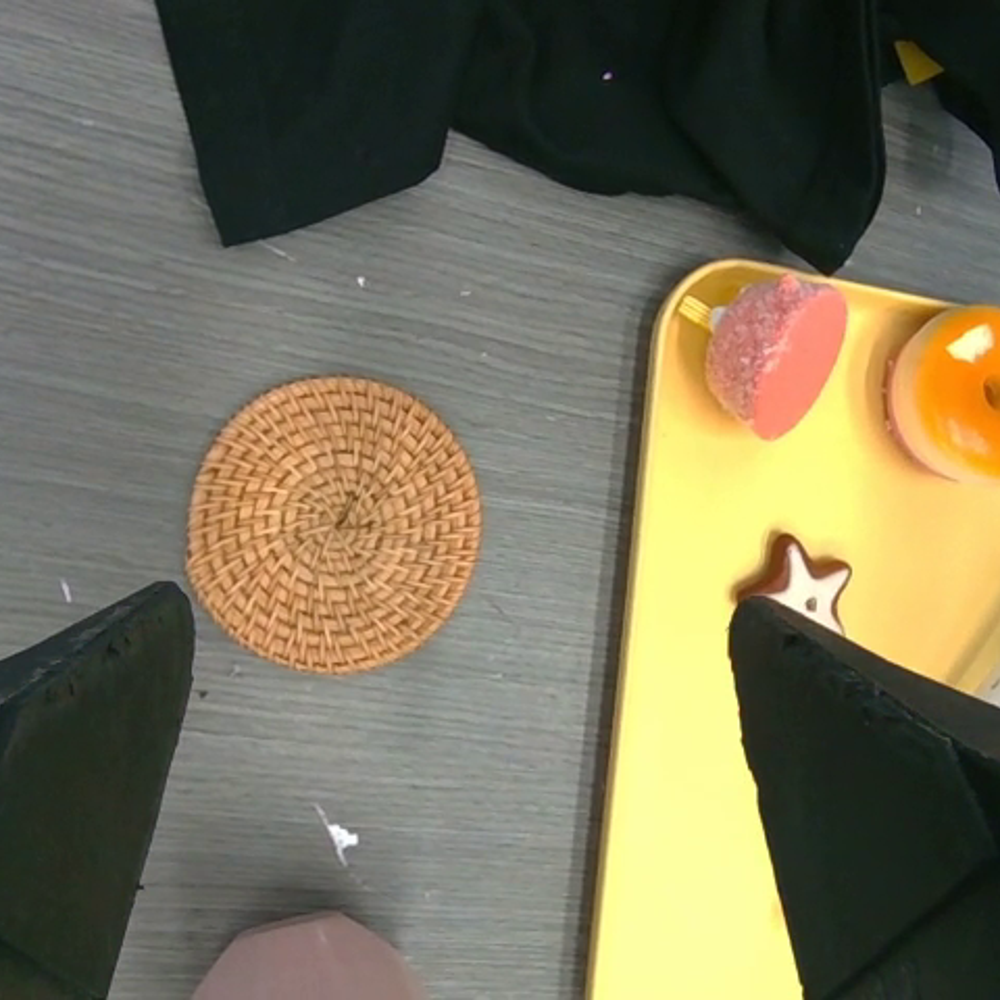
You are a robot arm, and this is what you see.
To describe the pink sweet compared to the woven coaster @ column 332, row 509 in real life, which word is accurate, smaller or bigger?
smaller
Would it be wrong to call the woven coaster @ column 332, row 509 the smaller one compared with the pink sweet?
yes
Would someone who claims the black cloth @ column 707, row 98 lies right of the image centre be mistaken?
no
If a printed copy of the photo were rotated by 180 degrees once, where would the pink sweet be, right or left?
left
